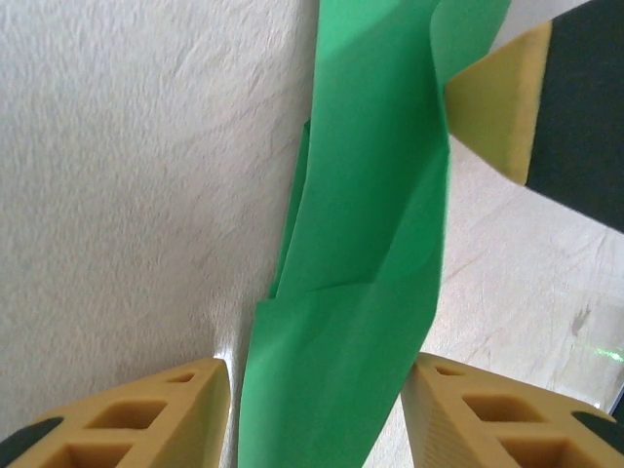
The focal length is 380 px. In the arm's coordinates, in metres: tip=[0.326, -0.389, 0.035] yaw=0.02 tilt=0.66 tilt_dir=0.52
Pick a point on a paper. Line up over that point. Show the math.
Paper: pixel (341, 327)
Going straight down, the gripper lands at: (302, 363)
Gap right in the picture: about 0.011 m
Gap up in the picture: about 0.008 m
Picture right, in the arm's axes = (cos(yaw), sin(yaw)) = (cos(0.02), sin(0.02)) = (1.000, 0.020)
Picture up, in the arm's axes = (-sin(yaw), cos(yaw)) = (-0.020, 1.000)
Move = gap right * picture right + gap up * picture up = 0.011 * (1.000, 0.020) + 0.008 * (-0.020, 1.000) = (0.011, 0.008) m
New position = tip + move = (0.326, -0.389) + (0.011, 0.008) = (0.337, -0.381) m
Distance to move = sqrt(0.011^2 + 0.008^2) = 0.014 m
Lined up to begin with (within 0.02 m)? 0.014 < 0.02, so yes
